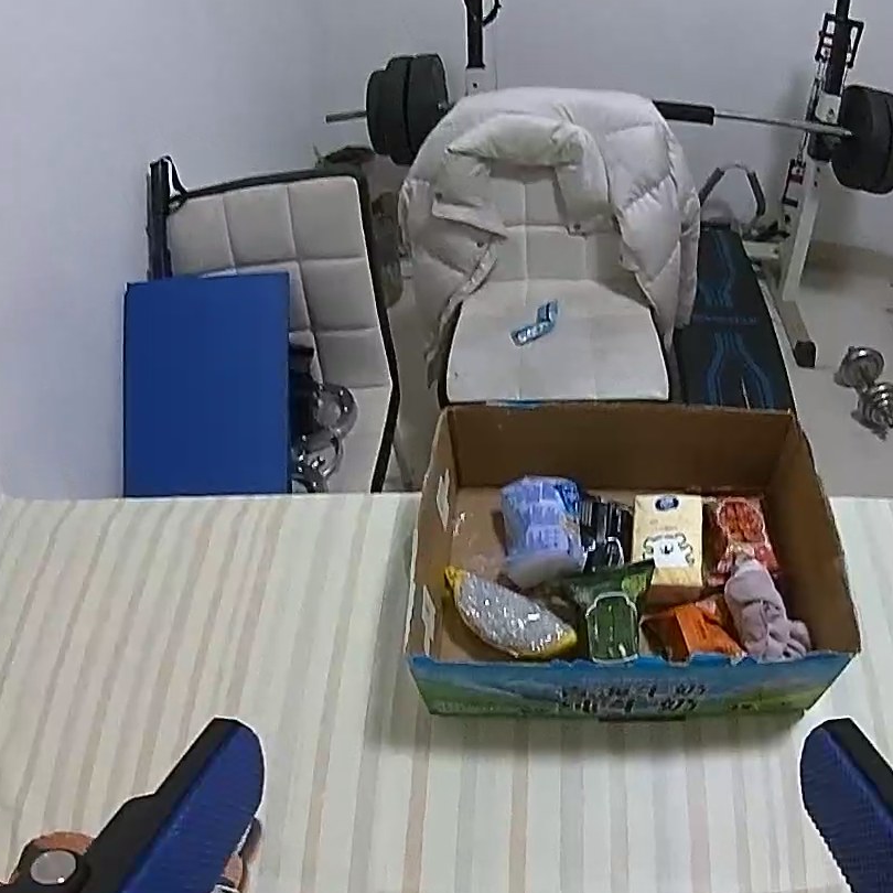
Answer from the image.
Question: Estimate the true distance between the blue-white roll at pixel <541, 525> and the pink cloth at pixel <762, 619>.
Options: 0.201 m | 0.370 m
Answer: 0.201 m

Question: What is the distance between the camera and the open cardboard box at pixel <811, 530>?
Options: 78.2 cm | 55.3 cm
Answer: 55.3 cm

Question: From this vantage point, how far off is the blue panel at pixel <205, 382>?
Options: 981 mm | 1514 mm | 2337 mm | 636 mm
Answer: 981 mm

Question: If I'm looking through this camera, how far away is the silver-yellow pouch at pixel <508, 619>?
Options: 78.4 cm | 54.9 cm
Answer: 54.9 cm

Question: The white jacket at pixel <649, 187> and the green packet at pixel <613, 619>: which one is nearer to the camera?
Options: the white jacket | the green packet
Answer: the green packet

